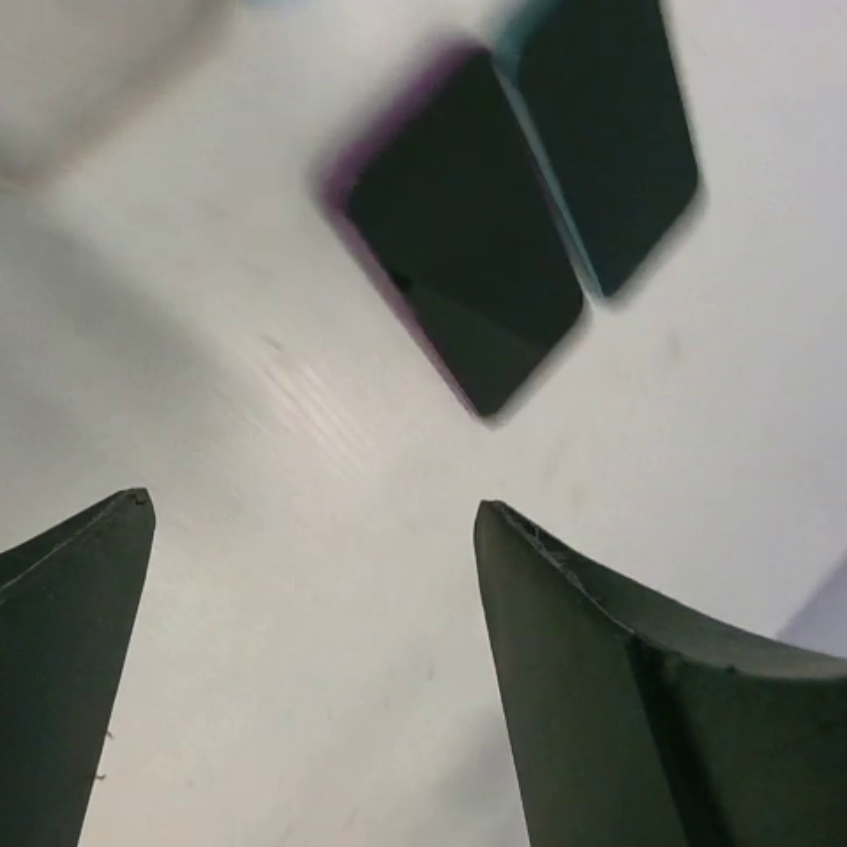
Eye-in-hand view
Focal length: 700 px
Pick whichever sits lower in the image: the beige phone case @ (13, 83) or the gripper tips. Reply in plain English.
In the image, the gripper tips appear lower than the beige phone case @ (13, 83).

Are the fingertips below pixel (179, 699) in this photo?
No.

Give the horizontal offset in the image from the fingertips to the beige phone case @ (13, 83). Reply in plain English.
7 centimeters to the left to line up with the beige phone case.

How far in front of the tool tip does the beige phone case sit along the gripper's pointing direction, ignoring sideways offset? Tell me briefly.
Close to 8 centimeters.

